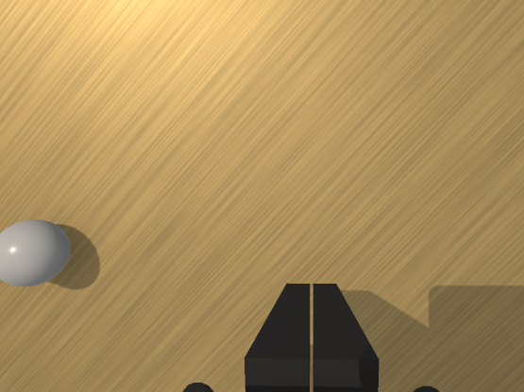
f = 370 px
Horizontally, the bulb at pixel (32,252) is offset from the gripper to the left.
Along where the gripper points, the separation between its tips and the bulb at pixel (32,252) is 1.1 cm.
